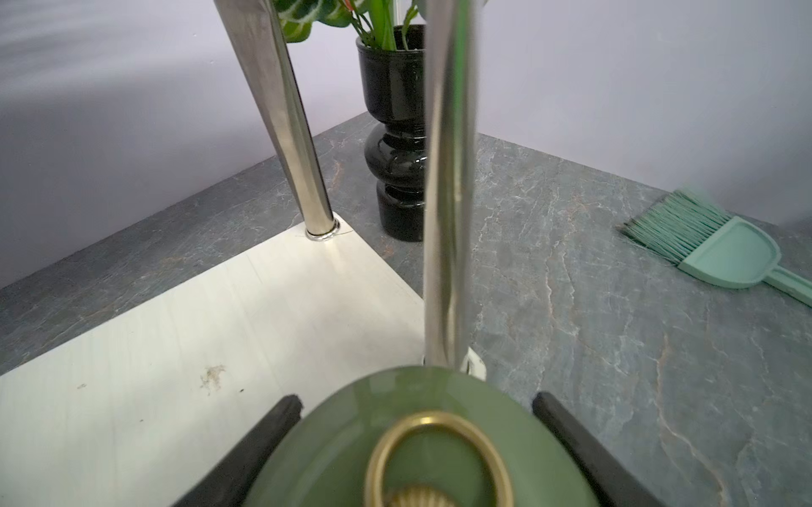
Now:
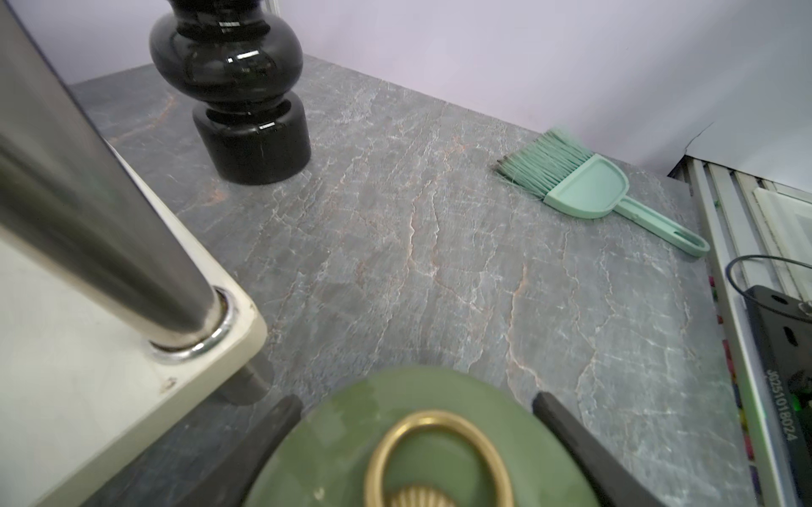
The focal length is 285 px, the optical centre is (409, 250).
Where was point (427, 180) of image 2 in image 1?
[555, 240]
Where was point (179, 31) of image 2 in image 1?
[384, 139]
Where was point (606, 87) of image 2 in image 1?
[746, 145]
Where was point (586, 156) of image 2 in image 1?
[723, 218]
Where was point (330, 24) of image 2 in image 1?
hidden
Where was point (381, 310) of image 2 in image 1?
[534, 362]
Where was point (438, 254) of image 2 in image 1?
[577, 314]
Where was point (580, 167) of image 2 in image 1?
[718, 231]
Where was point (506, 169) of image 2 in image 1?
[634, 232]
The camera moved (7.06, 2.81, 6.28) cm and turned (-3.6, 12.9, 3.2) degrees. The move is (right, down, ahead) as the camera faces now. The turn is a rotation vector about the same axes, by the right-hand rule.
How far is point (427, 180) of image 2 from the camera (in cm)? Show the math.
Same point in image 1: (555, 240)
Lens distortion: small
With the camera's turn undone = (555, 240) rotated by (3.6, -12.9, -3.2) degrees = (481, 218)
Parallax in x = 481 - 427 = 54 px
Pixels from centre = 481 - 409 = 72 px
Depth = (focal length · move right - pixels from centre · move ahead) / parallax = (285 · 7.06 - 72 · 6.28) / 54 = (2012.1 - 452.16) / 54 = 1559.94 / 54 = 28.9 cm
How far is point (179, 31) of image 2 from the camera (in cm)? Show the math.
Same point in image 1: (384, 139)
Lens distortion: small, but non-square pixels can throw off triangulation
Depth ≈ 19.8 cm
